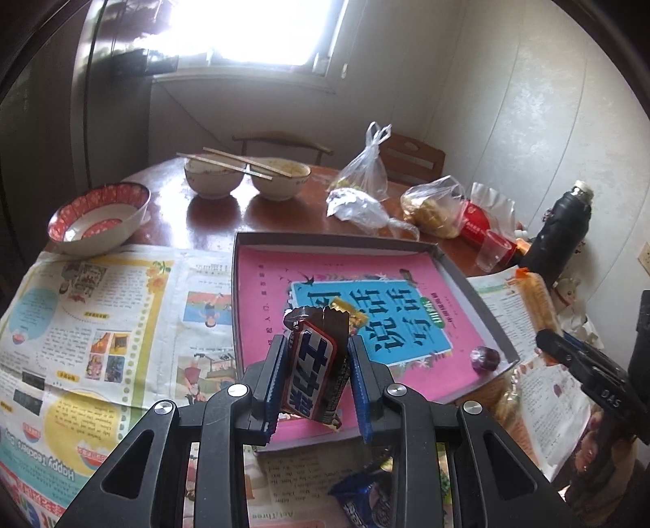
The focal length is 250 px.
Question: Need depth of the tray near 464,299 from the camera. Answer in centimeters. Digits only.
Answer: 31.6

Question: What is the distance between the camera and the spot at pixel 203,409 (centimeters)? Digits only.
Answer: 6.9

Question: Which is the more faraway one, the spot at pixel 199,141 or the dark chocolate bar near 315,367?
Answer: spot at pixel 199,141

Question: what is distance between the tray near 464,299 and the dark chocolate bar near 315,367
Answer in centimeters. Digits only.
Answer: 29.8

